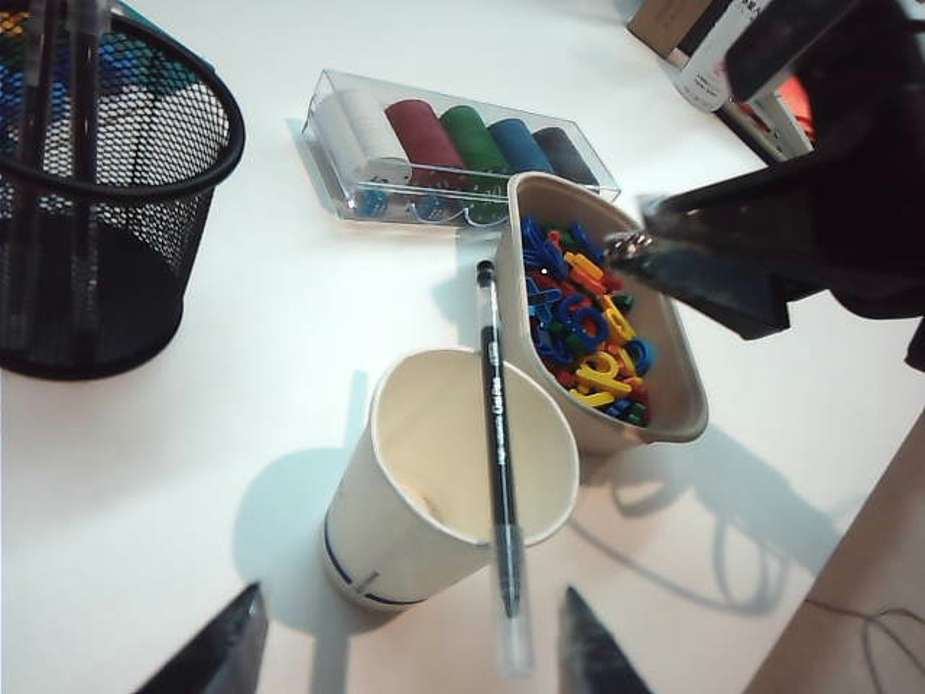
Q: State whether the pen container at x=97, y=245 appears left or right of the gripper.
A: Left
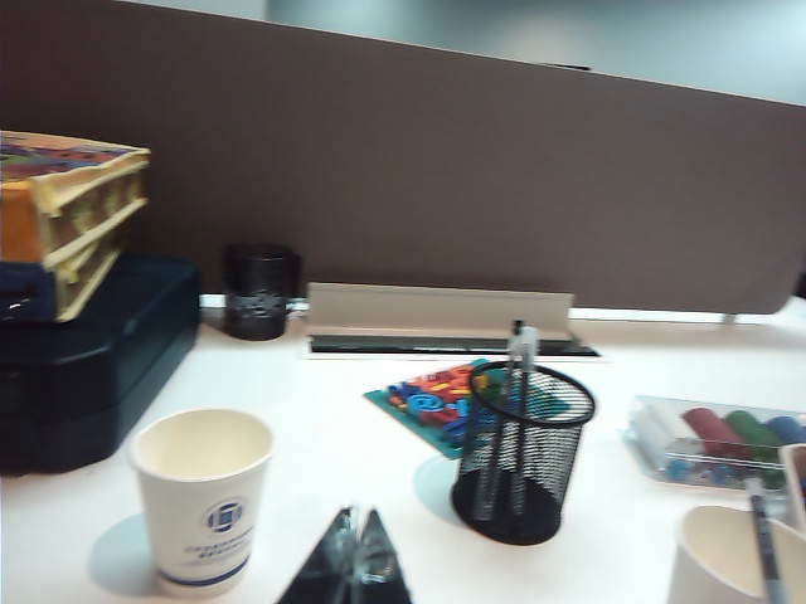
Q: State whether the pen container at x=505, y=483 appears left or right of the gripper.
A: Right
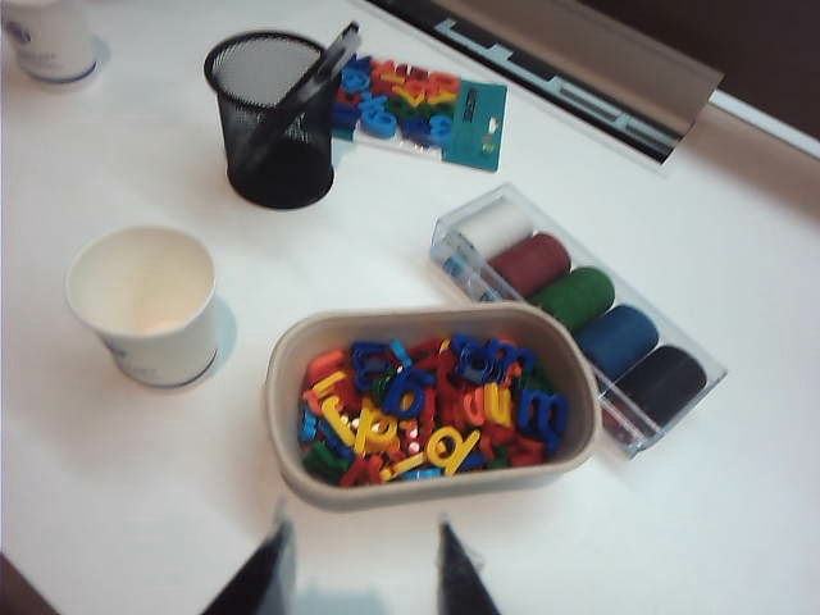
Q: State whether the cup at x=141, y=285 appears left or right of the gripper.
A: Left
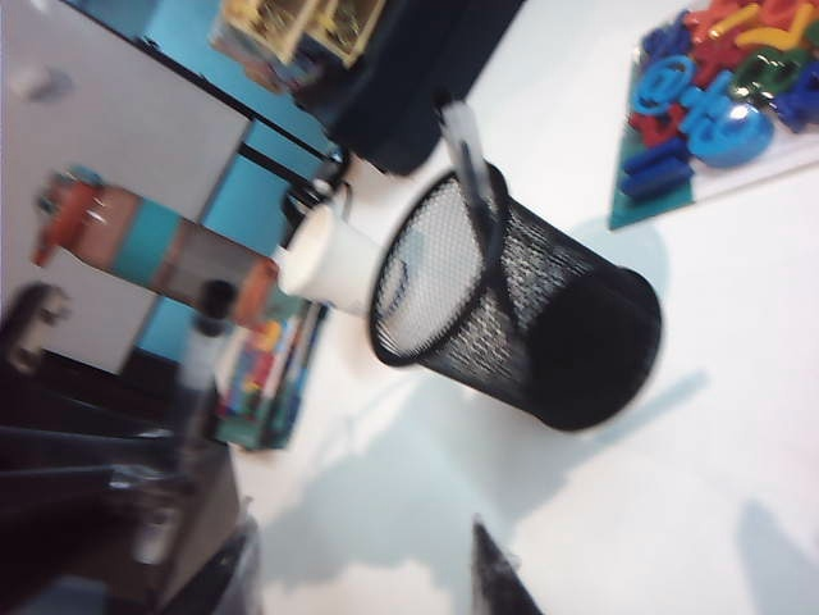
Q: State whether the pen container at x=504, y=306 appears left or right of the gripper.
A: Right
